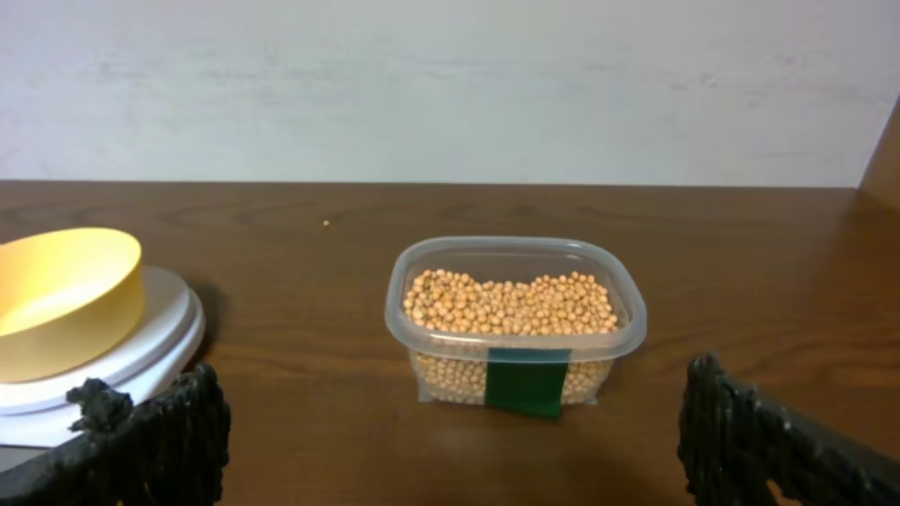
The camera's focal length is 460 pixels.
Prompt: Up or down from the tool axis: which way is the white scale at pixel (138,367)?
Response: Go down.

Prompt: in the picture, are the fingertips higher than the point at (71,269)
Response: No.

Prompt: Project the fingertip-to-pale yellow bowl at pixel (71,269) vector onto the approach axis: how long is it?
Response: Close to 216 millimetres.

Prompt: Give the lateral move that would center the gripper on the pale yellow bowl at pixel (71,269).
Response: Best guess: 271 millimetres left.

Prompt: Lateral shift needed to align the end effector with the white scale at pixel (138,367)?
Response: 191 millimetres left.

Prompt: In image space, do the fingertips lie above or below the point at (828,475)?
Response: The fingertips appear above the point at (828,475) in the 2D image.

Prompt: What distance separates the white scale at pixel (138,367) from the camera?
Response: 280 millimetres from the camera.

